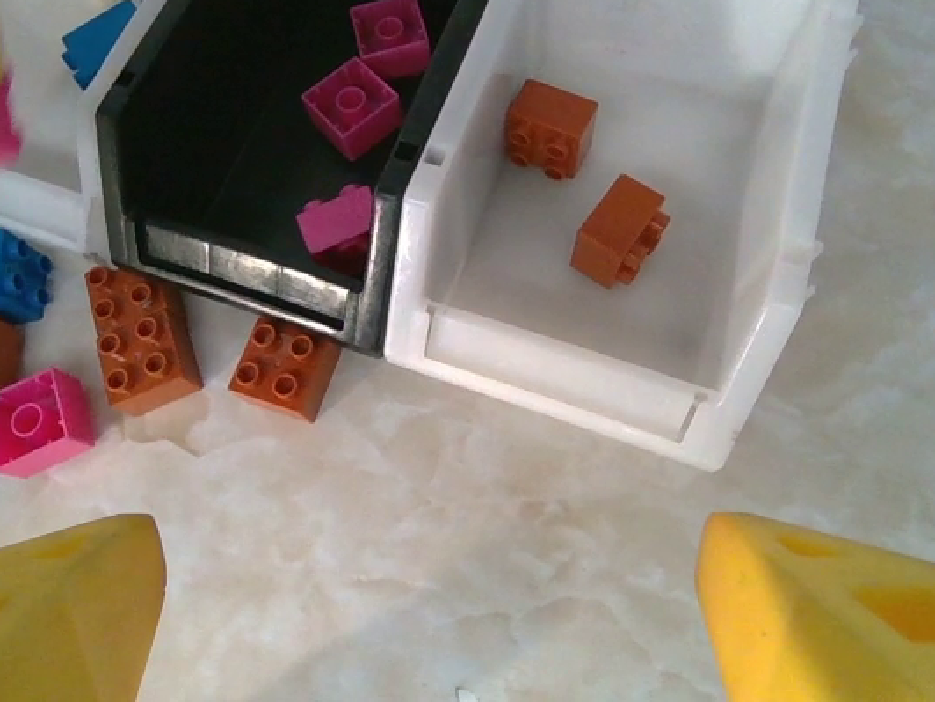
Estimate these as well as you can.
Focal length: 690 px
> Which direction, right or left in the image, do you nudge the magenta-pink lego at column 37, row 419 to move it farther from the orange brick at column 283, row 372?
Left
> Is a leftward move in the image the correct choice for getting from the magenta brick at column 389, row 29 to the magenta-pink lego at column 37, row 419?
Yes
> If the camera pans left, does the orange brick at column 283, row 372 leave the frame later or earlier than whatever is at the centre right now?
Later
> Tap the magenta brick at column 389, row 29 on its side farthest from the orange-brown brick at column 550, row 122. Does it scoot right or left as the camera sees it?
Right
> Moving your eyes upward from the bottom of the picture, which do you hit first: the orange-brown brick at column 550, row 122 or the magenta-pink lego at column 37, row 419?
The magenta-pink lego
